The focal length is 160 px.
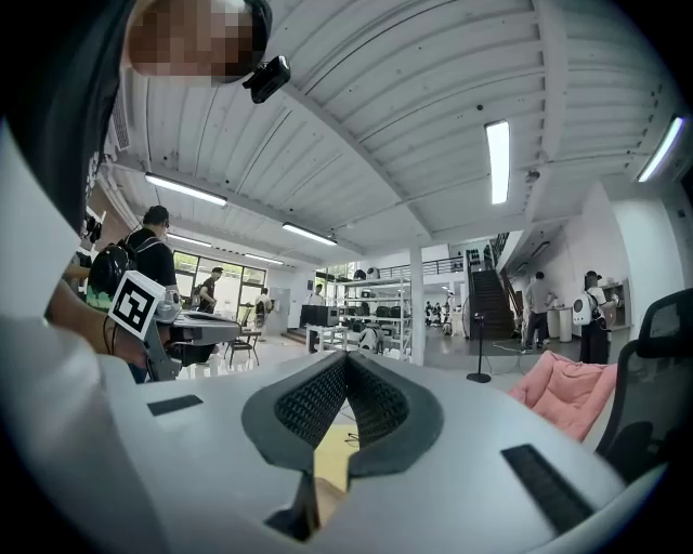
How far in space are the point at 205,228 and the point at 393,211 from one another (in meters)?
4.51

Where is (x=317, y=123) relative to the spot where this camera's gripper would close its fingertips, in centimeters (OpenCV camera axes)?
(-25.7, -134.6, 104.1)

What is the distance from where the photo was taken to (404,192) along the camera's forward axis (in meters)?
2.25

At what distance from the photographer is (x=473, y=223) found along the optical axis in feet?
9.16

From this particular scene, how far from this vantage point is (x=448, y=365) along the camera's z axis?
106.19 inches

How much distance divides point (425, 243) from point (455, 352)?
2443mm

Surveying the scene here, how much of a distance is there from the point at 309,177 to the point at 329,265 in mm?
3247

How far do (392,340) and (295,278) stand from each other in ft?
13.24

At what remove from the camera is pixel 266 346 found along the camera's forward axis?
13.288 ft

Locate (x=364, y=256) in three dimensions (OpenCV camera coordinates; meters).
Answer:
(0.465, -0.386, 4.575)

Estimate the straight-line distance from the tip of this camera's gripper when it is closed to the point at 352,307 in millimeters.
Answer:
4009

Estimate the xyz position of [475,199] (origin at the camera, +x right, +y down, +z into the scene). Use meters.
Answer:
(2.059, -1.144, 2.126)

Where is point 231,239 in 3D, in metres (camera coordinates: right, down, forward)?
(-3.168, -0.842, 3.878)

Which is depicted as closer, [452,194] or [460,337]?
[452,194]

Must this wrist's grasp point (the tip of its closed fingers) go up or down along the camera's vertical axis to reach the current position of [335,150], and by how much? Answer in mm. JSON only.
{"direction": "up", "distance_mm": 1421}

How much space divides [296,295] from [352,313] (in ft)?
8.78

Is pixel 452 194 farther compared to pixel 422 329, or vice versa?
pixel 422 329

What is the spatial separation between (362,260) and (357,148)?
332.3cm

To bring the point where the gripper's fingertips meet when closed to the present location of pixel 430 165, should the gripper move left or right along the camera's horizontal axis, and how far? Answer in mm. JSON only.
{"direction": "right", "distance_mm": 1023}

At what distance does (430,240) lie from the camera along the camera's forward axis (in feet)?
11.13

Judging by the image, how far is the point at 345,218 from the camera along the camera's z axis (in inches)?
122.44

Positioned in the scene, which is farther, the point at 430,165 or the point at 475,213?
the point at 475,213

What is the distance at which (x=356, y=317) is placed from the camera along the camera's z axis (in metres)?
3.64

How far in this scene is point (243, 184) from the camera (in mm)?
2102

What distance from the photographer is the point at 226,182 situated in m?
2.01

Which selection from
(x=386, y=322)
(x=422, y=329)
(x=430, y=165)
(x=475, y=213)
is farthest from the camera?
(x=386, y=322)

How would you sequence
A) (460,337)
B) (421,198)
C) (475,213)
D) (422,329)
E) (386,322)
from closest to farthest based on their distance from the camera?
(421,198) → (475,213) → (422,329) → (386,322) → (460,337)
